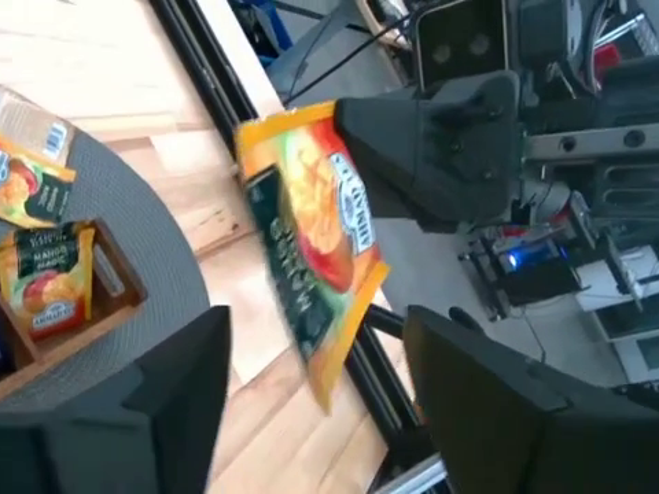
**Question:** sideways offset the orange-yellow tea sachet at (15, 184) vs gripper
**Answer:** 8.5 inches left

**Question:** lateral offset of the wooden tray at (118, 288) from the gripper fingers?
**Answer:** 5.2 inches left

**Question:** How far is it, along the gripper's heading, from the fingertips to the orange-yellow tea sachet at (15, 184)?
**Answer:** 9.6 inches

**Question:** Robot, how far forward along the gripper's pointing direction is the wooden tray from your fingertips?
**Answer:** 8.2 inches

